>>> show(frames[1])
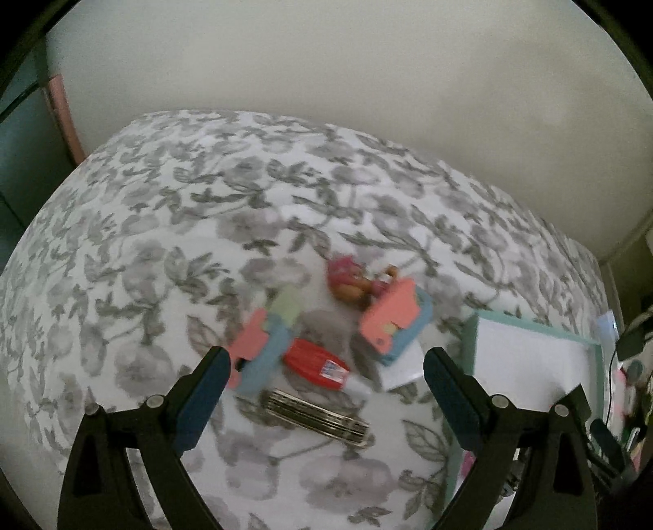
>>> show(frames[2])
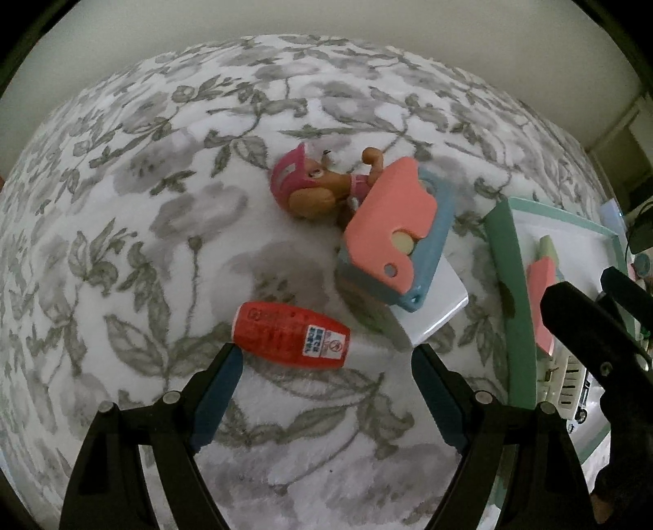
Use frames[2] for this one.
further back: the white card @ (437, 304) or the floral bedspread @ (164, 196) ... the floral bedspread
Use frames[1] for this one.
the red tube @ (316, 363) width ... 2.8cm
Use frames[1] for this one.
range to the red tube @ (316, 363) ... 18.5cm
